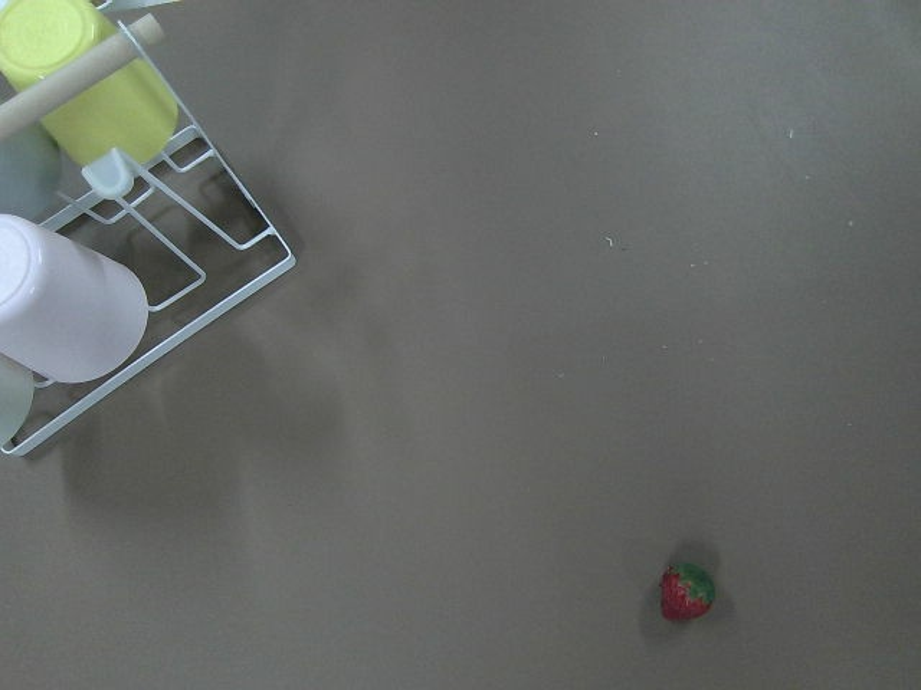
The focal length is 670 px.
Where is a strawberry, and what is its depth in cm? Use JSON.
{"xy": [685, 585], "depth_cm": 39.8}
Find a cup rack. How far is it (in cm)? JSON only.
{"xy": [225, 250], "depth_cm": 47.9}
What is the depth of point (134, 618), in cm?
42.0
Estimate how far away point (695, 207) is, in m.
0.486
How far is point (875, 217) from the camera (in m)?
0.483
